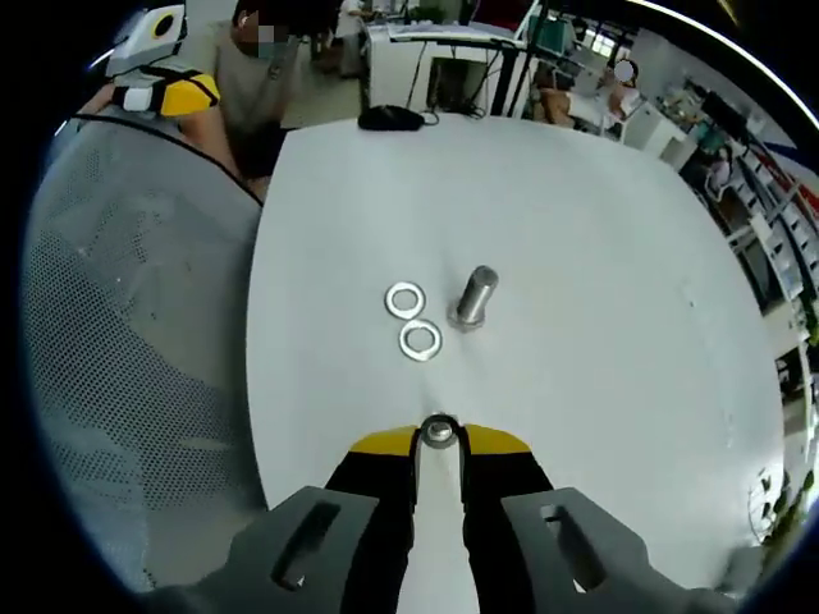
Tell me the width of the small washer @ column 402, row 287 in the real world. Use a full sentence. The estimated width of the small washer @ column 402, row 287 is 34 mm.
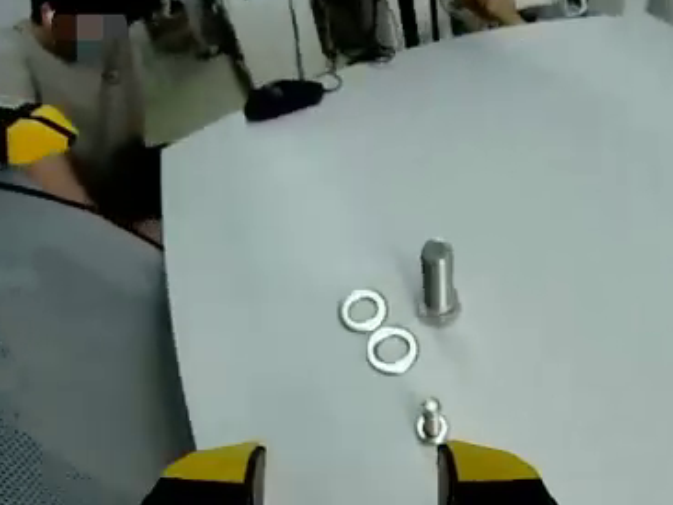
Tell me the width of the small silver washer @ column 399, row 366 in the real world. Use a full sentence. The estimated width of the small silver washer @ column 399, row 366 is 35 mm.
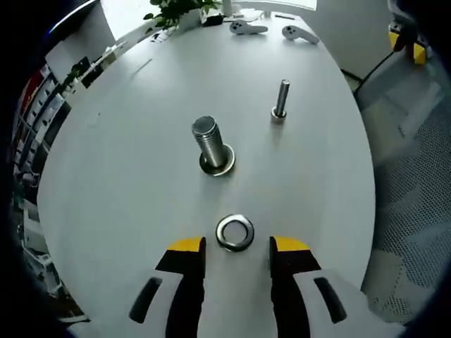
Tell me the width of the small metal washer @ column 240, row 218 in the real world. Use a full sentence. The estimated width of the small metal washer @ column 240, row 218 is 36 mm.
